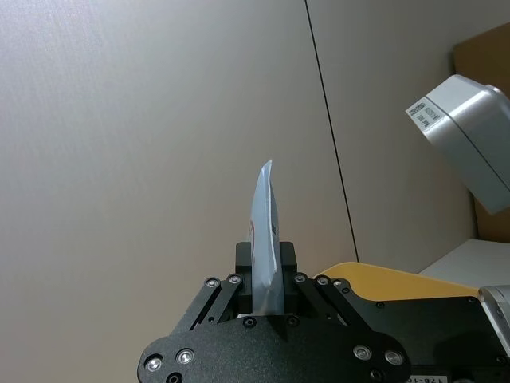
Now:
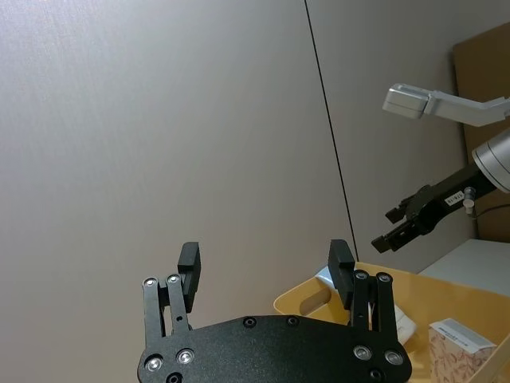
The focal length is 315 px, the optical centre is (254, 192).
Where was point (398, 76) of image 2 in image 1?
[399, 75]
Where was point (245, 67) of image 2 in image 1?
[245, 67]
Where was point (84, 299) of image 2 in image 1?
[84, 297]
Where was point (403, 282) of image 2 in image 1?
[402, 281]
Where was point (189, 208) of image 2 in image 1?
[188, 207]
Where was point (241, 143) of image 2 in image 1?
[241, 142]
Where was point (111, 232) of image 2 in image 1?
[111, 231]
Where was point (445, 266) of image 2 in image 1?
[445, 265]
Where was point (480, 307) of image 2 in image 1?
hidden
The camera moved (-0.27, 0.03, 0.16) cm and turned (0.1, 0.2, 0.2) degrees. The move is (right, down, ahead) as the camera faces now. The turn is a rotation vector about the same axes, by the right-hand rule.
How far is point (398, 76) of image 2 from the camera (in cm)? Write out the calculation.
In image 1: (399, 75)
Lens distortion: small
Corrected for the turn = (399, 75) rotated by (-0.1, -0.2, -0.2) degrees = (397, 75)
Disparity in x = 397 − 398 = -1 px, too small to triangulate
Estimated depth ≈ 70.2 cm
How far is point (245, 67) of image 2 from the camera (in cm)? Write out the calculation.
In image 1: (245, 67)
Lens distortion: small
Corrected for the turn = (245, 67) rotated by (-0.1, -0.2, -0.2) degrees = (243, 68)
Disparity in x = 243 − 245 = -2 px, too small to triangulate
Estimated depth ≈ 50.9 cm
